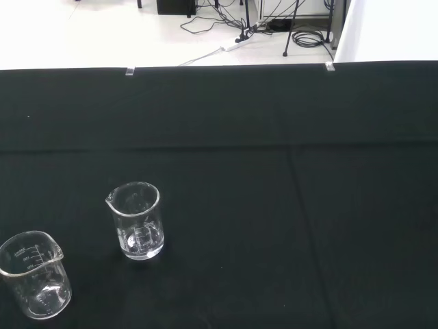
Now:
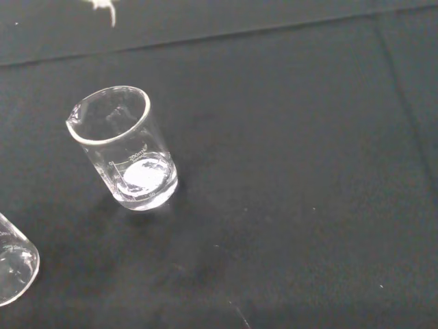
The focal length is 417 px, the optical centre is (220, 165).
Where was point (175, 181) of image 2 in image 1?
[163, 242]
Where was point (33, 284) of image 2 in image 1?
[68, 305]
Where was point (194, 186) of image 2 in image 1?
[174, 246]
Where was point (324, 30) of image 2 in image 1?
[257, 152]
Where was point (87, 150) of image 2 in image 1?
[118, 219]
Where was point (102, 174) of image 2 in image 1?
[119, 234]
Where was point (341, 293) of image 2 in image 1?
[262, 311]
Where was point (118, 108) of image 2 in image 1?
[134, 194]
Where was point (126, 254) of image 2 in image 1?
[131, 287]
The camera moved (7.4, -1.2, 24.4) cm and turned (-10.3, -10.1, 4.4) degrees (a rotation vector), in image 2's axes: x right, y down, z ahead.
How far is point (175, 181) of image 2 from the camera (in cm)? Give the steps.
Match in image 1: (163, 242)
Lens distortion: small
Without the rotation = (163, 242) rotated by (10.3, 10.1, -4.4) degrees = (240, 167)
Disparity in x = 240 - 175 = 65 px
Pixels from centre = 240 - 220 = 20 px
Depth = (focal length * move right - pixels from centre * move ahead) / disparity = (417 * 7.4 - 20 * 24.4) / 65 = (3085.8 - 488) / 65 = 2597.8 / 65 = 40.0 cm
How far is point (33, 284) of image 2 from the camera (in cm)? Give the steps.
Match in image 1: (68, 305)
Lens distortion: small
Without the rotation = (68, 305) rotated by (10.3, 10.1, -4.4) degrees = (159, 229)
Disparity in x = 159 - 33 = 126 px
Pixels from centre = 159 - 220 = -61 px
Depth = (focal length * move right - pixels from centre * move ahead) / disparity = (417 * 7.4 - (-61) * 24.4) / 126 = (3085.8 - (-1488.4)) / 126 = 4574.2 / 126 = 36.3 cm
